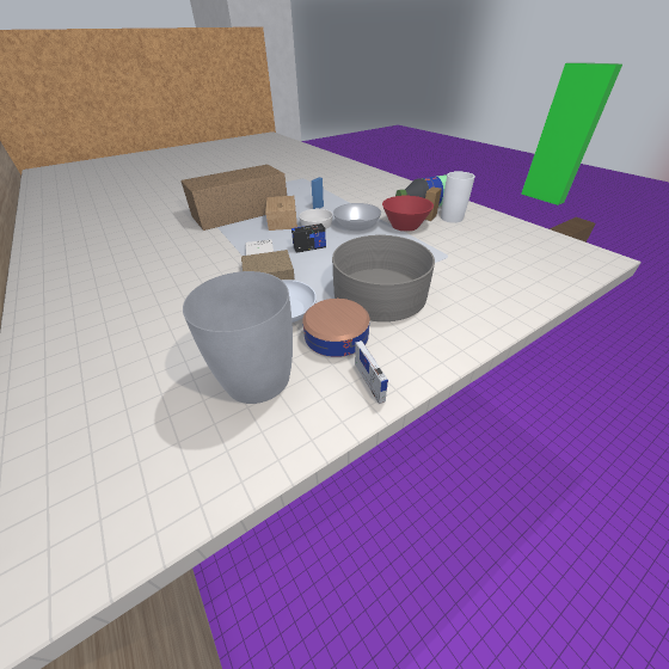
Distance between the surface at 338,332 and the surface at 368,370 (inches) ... 2.5
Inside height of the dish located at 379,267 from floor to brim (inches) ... 2.3
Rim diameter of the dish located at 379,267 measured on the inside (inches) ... 5.5
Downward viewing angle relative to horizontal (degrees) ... 41
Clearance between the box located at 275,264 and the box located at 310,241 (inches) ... 1.1
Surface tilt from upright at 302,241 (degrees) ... 0
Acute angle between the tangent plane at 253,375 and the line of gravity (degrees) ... 6
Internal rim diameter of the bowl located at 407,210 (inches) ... 3.7
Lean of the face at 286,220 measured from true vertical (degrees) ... 0
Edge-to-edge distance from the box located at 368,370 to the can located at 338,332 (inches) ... 0.6
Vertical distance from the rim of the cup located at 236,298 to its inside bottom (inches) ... 4.3
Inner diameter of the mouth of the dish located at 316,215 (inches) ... 2.7
